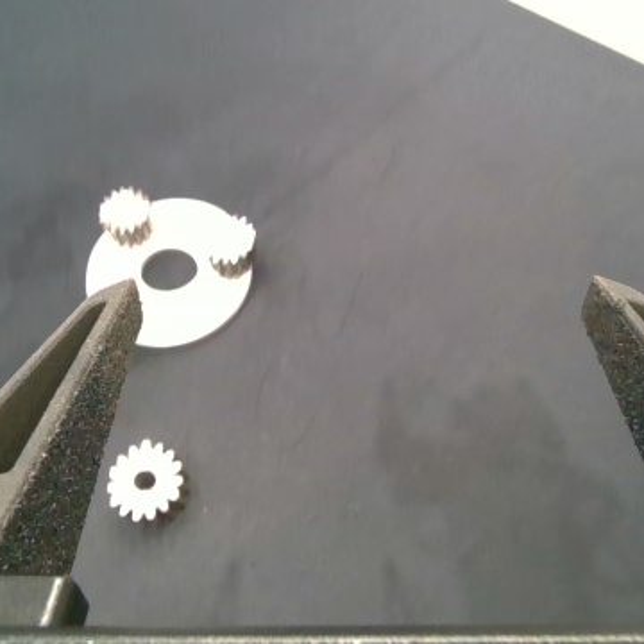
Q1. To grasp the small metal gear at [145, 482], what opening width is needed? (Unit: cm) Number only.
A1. 5.0

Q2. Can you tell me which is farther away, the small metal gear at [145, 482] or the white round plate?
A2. white round plate

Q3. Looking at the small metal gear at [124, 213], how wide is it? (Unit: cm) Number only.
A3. 4.1

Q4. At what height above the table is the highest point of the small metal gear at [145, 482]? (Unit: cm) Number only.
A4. 2.3

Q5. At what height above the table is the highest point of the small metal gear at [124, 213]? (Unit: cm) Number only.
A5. 3.7

